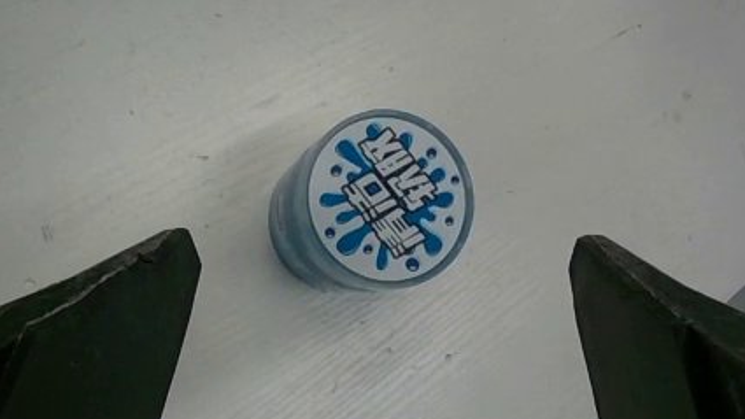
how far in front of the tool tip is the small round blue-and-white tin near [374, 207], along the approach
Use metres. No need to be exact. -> 0.06
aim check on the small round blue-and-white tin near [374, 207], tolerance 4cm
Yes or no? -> no
